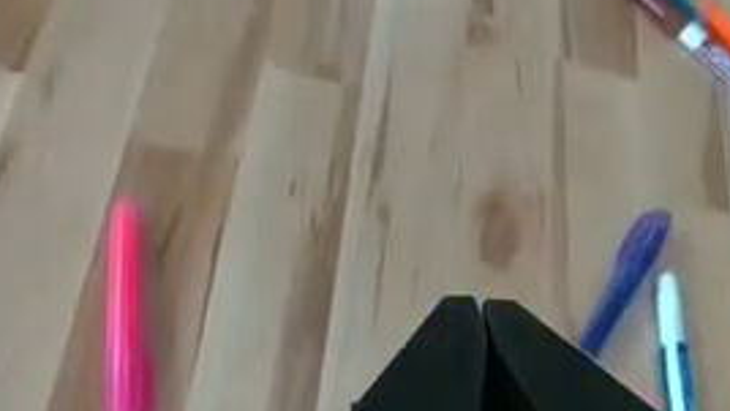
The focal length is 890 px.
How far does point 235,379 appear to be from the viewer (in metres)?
0.313

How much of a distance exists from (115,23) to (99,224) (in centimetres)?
9.2

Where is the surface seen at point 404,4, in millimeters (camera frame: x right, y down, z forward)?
(19, -94, 408)

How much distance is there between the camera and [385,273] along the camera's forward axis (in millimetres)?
343

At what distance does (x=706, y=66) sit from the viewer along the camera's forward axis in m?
0.433

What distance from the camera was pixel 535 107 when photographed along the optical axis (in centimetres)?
39.8

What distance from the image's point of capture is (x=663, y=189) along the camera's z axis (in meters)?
0.393

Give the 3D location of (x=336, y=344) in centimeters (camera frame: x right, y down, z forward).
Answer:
(-1.0, 5.1, 32.6)

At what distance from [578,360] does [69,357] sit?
0.250 meters

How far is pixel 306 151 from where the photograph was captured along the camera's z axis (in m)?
0.361

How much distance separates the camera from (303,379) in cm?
31.8

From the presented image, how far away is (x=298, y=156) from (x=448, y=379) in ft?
0.924

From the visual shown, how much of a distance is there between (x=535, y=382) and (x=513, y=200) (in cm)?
29.4

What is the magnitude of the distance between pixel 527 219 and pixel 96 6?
0.655 feet

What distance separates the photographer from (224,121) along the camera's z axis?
35.8 cm

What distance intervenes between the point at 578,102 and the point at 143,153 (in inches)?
7.72

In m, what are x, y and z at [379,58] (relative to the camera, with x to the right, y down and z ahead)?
(0.007, -0.065, 0.390)

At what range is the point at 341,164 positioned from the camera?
1.184 ft
